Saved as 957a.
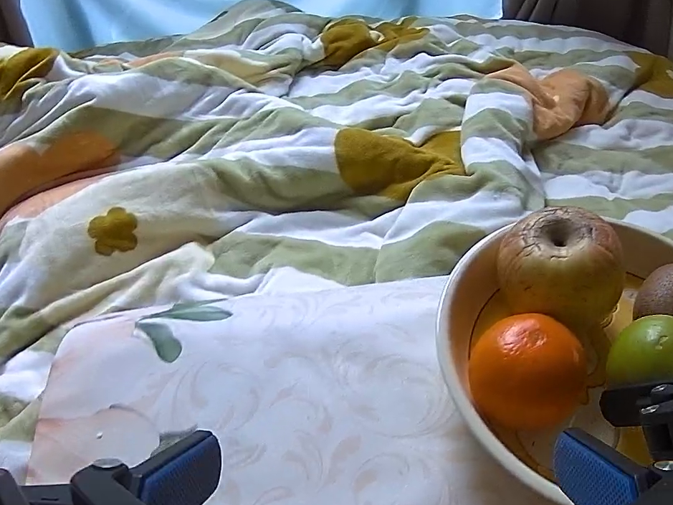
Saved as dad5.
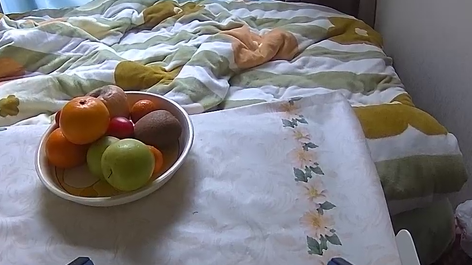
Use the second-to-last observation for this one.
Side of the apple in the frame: right.
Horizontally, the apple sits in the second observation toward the left.
